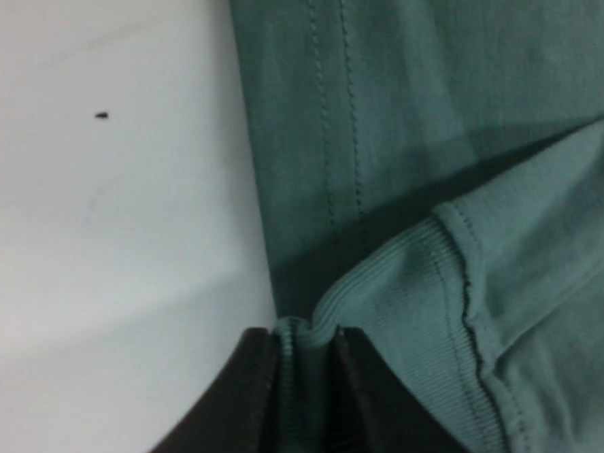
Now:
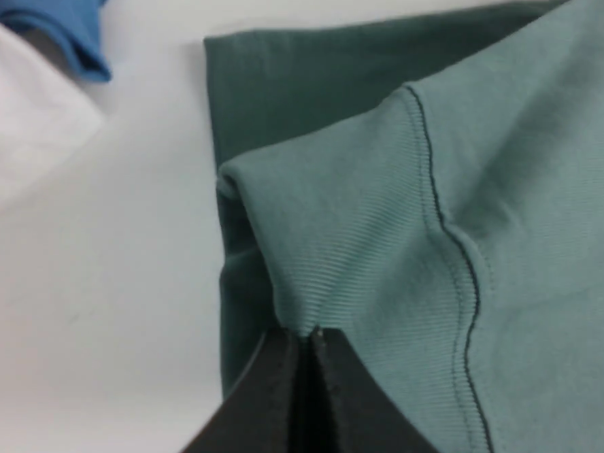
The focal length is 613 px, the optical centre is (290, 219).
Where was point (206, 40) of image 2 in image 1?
out of view
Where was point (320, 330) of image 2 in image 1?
on the gripper
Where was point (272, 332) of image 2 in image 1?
on the gripper
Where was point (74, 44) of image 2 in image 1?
out of view
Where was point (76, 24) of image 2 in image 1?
out of view
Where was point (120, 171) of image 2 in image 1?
out of view
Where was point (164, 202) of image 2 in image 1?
out of view
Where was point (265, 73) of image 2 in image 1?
out of view
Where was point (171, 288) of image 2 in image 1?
out of view
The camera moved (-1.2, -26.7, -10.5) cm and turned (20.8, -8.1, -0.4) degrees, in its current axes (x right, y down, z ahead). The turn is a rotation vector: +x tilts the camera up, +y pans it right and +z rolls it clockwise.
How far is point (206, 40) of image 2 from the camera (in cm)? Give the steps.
Match in image 1: out of view, so can't triangulate
Depth ≈ 24.6 cm
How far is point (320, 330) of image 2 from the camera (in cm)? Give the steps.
Match in image 1: it moves with the camera, so can't triangulate
Depth ≈ 11.3 cm
